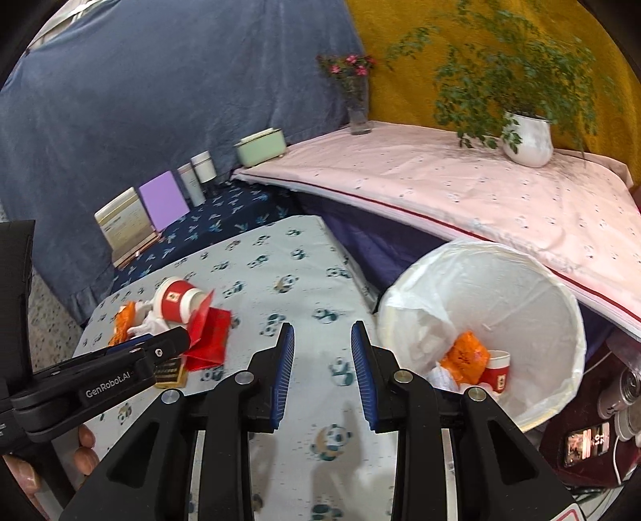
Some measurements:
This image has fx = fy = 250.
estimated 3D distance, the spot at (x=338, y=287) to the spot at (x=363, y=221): 438 millimeters
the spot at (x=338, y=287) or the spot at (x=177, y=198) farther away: the spot at (x=177, y=198)
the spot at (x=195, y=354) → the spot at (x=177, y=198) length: 847 millimeters
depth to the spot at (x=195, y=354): 259 millimeters
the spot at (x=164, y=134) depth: 742 millimeters
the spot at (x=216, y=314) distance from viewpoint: 318 millimeters
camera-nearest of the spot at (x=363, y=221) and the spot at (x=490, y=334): the spot at (x=490, y=334)
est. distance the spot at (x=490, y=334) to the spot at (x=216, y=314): 434 millimeters
